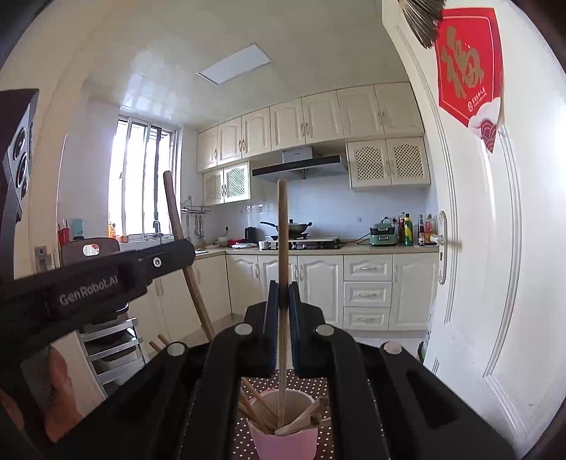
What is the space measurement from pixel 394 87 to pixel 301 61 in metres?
0.896

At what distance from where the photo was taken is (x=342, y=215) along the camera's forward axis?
213.7 centimetres

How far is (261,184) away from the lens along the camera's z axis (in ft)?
8.147

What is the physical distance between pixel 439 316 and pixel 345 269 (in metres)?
1.098

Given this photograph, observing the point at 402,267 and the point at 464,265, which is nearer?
the point at 464,265

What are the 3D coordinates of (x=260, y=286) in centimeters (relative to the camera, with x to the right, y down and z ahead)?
(-18.9, 51.6, 202.8)

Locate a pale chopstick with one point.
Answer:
(282, 230)

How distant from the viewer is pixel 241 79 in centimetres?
157.7

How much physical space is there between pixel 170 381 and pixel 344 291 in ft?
5.807

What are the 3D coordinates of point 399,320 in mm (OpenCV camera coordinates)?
(955, 711, 1470)

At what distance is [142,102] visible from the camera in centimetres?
159.9

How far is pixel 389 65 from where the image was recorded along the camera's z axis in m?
1.279

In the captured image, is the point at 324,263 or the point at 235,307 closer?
the point at 324,263

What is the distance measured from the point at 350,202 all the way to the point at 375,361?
7.079ft

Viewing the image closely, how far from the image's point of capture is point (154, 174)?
6.897ft

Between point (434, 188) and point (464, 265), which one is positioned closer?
point (464, 265)

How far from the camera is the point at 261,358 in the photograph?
66 millimetres

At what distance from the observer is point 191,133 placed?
2.449m
